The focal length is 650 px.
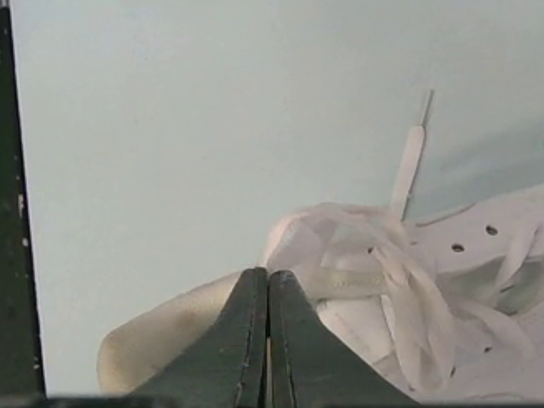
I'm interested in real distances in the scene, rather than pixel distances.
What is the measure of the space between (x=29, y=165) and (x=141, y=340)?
0.23 metres

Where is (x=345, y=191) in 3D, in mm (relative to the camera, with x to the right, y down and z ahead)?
(37, -6, 326)

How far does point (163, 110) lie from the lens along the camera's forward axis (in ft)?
1.26

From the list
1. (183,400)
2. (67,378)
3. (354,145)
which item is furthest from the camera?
(67,378)

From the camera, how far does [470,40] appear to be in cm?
31.2

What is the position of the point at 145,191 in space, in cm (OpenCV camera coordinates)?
(-7.4, -0.7, 38.0)

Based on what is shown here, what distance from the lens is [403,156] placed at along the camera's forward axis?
0.32 m

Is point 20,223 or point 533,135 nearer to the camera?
point 533,135

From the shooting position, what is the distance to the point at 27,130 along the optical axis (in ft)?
1.42

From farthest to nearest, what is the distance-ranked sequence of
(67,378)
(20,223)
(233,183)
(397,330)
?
(20,223) > (67,378) > (233,183) > (397,330)

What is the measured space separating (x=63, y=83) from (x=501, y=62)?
0.894 ft

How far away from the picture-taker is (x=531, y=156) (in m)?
0.29

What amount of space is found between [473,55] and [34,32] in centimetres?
29.8

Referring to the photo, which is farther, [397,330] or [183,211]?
[183,211]

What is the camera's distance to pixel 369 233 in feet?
0.65

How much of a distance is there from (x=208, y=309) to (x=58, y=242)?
0.19 m

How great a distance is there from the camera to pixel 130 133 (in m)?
0.39

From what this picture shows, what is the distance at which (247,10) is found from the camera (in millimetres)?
372

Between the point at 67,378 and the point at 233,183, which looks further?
the point at 67,378

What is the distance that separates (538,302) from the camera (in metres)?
0.20

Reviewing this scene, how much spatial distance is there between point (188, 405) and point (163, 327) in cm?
16.8

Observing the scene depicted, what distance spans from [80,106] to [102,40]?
0.04 metres

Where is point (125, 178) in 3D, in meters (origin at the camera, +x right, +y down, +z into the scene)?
(-0.088, -0.015, 0.388)
